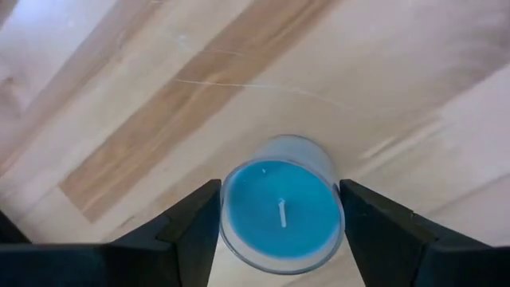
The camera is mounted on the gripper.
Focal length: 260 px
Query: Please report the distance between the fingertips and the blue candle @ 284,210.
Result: 1.1 centimeters
